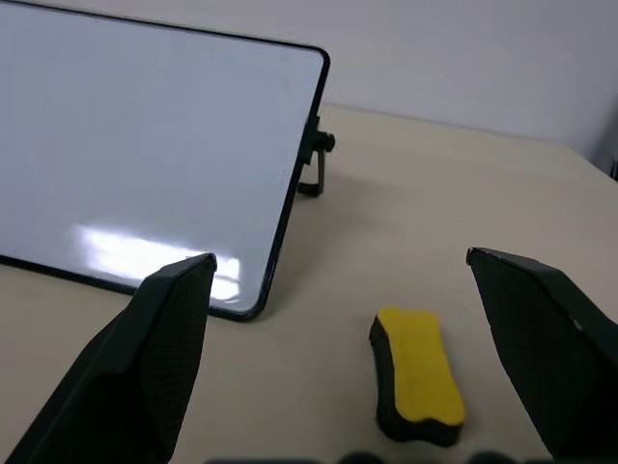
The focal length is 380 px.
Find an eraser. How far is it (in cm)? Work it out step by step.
Pixel: (417, 386)
Edges: (411, 309), (423, 441)
Span in the image = √((423 - 411)² + (441 - 309)²) = 133 px
True span ≈ 7.1 cm
Distance from the camera = focal length × true span / span in the image = 380 × 7.1 / 133 = 20.3 cm
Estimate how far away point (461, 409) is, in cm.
17.8
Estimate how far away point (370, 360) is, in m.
0.212
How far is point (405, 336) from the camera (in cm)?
20.9
